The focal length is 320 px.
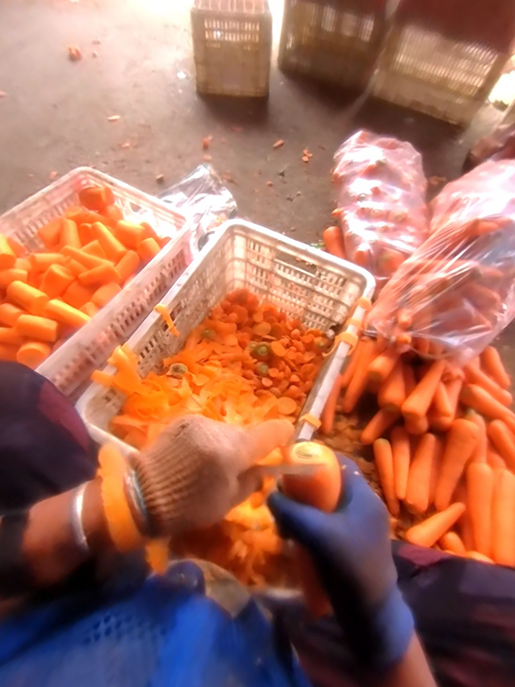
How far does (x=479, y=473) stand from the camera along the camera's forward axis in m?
0.726

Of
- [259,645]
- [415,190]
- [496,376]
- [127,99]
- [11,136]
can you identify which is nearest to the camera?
[259,645]

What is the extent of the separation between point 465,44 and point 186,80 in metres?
1.186

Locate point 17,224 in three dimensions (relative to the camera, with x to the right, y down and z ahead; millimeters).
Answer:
(-537, -267, 718)

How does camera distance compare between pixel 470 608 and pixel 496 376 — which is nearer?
pixel 470 608

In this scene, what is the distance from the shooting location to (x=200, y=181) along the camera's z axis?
1.150 meters

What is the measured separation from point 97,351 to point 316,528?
55.5 centimetres

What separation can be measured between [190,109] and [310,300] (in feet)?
3.942

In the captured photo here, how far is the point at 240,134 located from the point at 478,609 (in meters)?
1.559

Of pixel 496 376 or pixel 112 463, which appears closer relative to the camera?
pixel 112 463

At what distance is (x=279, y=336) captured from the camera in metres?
0.860

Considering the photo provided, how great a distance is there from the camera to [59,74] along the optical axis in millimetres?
1423

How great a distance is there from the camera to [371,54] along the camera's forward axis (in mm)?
1451

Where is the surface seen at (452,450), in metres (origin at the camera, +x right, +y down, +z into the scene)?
(0.441, 0.242, 0.729)

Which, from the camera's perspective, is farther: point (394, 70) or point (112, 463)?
point (394, 70)

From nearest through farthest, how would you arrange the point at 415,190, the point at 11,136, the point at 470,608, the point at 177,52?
the point at 470,608, the point at 415,190, the point at 11,136, the point at 177,52

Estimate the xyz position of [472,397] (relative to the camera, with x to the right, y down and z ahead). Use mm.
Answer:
(521, 130, 778)

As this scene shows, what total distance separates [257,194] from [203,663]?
124.5cm

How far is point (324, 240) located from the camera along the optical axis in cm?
104.8

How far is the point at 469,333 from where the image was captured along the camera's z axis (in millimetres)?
702

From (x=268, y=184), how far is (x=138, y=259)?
0.710m

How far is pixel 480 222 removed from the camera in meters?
0.727

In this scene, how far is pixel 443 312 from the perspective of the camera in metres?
0.725
